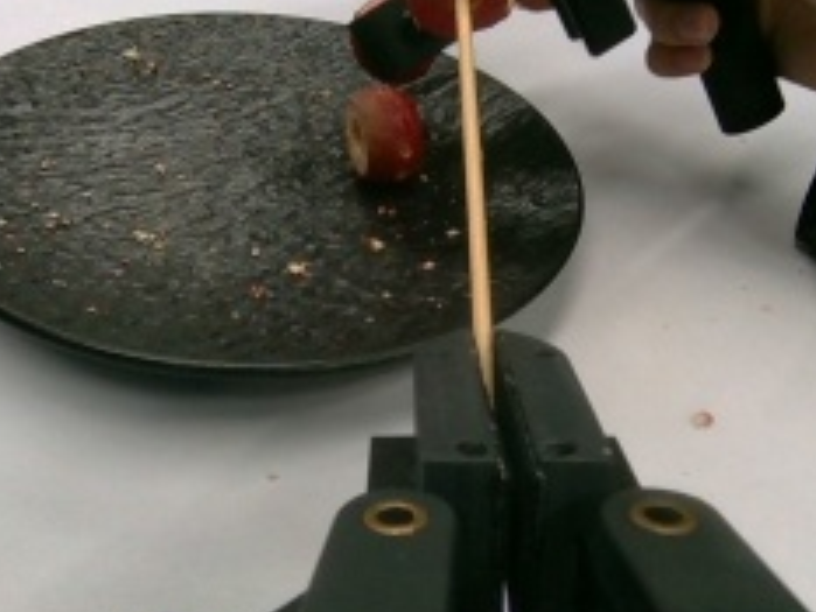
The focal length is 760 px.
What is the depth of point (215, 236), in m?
0.229
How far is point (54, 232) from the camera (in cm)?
21.5
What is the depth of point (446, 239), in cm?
23.7
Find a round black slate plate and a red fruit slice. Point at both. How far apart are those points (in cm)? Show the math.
Round black slate plate: pixel (134, 204), depth ~ 23.5 cm
Red fruit slice: pixel (383, 113), depth ~ 24.2 cm
Offset in the image plane ~ 8.2 cm
Depth offset = 24.2 - 23.5 = 0.7 cm
Total distance = sqrt(offset in the image plane**2 + depth offset**2) = sqrt(8.2**2 + 0.7**2) = 8.2 cm
